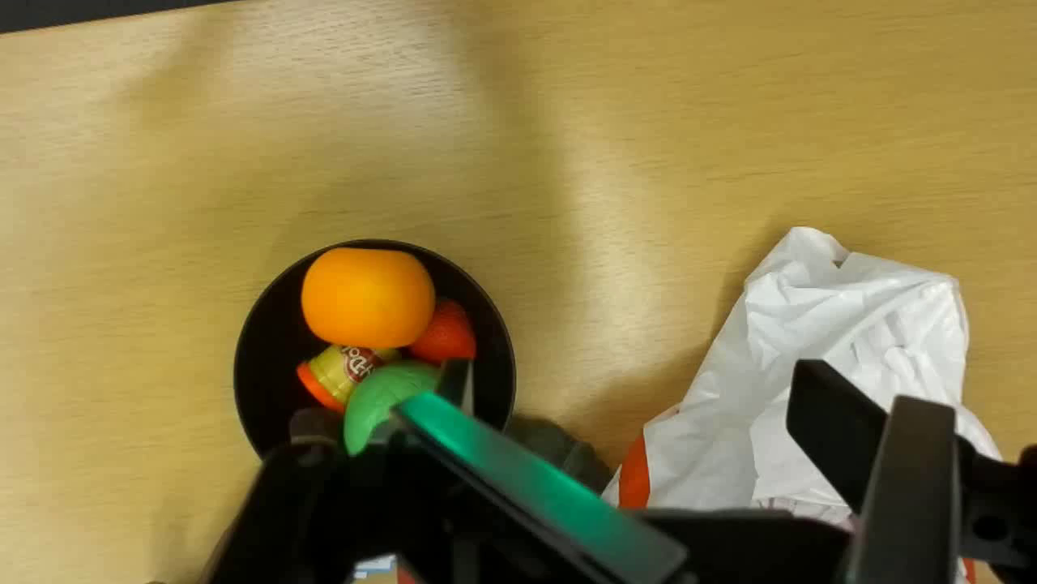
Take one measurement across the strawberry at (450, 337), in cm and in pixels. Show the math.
Physical size ≈ 3.8 cm
Endpoints: (433, 362), (467, 316)
Apparent size = √((467 - 433)² + (362 - 316)²) = 57 px
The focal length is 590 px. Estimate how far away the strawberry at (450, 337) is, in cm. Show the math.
Depth = focal length × physical size / apparent size = 590 × 3.8 / 57 = 39.3 cm
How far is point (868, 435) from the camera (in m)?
0.128
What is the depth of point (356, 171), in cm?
41.9
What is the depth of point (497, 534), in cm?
8.9
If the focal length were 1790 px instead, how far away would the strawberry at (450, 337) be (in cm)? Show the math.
Depth = focal length × physical size / apparent size = 1790 × 3.8 / 57 = 119.3 cm
